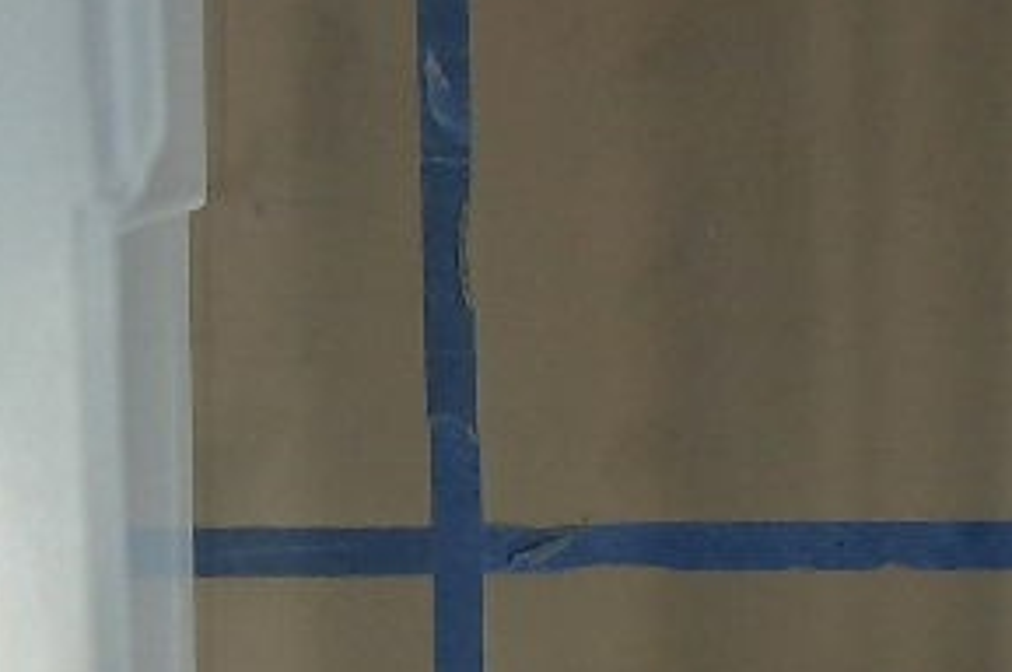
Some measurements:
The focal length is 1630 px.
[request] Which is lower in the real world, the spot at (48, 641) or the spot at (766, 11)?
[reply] The spot at (766, 11).
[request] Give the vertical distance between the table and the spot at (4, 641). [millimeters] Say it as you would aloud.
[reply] One hundred forty-four millimetres.
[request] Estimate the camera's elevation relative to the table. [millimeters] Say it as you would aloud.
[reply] Three hundred seventeen millimetres.
